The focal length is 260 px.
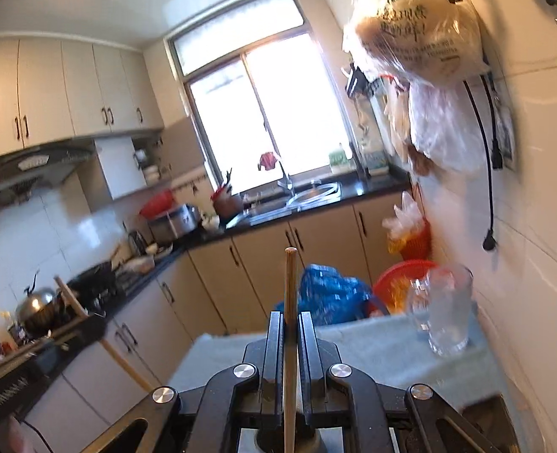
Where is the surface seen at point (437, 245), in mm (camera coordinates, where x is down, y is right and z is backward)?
(68, 698, -995)

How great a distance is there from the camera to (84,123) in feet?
3.80

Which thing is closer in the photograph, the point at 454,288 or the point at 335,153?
the point at 454,288

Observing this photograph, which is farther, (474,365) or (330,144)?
(330,144)

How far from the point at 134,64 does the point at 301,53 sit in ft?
4.54

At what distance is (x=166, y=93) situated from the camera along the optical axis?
187.0 cm

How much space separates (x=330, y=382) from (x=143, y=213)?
213.4 centimetres

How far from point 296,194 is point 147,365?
1.44 m

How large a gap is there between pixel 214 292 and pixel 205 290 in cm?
6.8

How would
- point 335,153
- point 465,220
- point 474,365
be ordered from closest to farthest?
point 474,365, point 465,220, point 335,153

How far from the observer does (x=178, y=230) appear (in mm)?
1621

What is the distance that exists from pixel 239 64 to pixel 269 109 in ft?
1.62

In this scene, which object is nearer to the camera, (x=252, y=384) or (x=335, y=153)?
(x=252, y=384)

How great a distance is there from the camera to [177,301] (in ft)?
4.72

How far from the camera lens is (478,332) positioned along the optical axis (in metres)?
0.36

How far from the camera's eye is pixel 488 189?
453 millimetres

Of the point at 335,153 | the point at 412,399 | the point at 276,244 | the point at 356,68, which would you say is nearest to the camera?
the point at 412,399

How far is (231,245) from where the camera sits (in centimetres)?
157.4

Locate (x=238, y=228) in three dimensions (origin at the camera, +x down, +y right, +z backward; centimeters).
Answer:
(0.9, -23.8, -154.3)

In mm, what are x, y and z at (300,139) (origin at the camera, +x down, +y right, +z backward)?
(-665, 161, -1900)

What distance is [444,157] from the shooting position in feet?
1.57

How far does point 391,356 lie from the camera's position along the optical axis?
0.41 m

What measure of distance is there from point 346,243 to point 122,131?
1651mm
